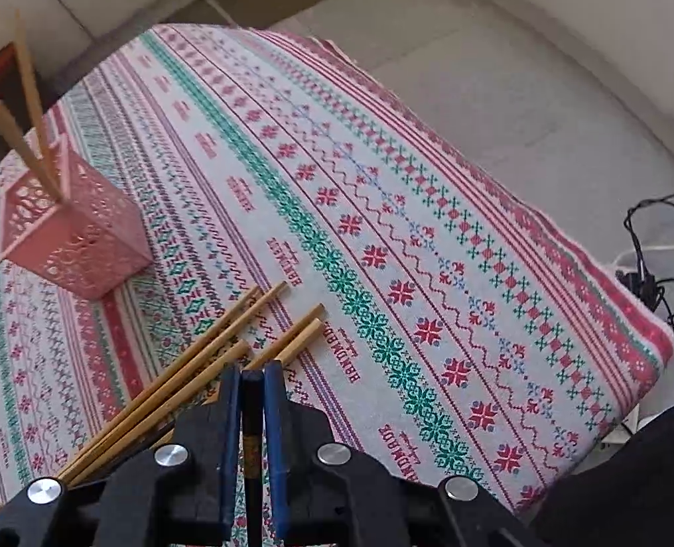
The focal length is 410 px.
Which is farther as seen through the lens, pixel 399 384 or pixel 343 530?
pixel 399 384

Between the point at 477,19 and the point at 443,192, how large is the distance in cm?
67.5

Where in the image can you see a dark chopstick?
[253,502]

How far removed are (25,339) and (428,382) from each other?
0.348 metres

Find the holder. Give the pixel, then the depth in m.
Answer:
[74,237], 0.230 m

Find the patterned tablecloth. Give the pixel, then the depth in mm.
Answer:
(393, 250), 251 mm

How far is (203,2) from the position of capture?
97.6 centimetres

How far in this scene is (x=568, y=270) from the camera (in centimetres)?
22.4

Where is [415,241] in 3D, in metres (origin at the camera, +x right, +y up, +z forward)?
(0.049, 0.020, 0.250)

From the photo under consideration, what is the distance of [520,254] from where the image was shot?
0.229 meters

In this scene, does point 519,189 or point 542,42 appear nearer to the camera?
point 519,189

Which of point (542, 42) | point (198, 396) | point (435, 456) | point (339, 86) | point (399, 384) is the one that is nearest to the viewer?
point (435, 456)

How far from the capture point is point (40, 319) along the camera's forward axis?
0.302 metres

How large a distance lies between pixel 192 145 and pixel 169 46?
0.668 ft

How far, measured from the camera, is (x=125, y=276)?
28.8cm

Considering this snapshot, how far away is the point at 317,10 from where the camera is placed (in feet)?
2.658

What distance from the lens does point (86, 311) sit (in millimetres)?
292

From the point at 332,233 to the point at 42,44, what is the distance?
117.0 cm

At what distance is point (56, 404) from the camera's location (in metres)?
0.263

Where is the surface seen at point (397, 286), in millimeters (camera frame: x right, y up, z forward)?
(36, -7, 242)
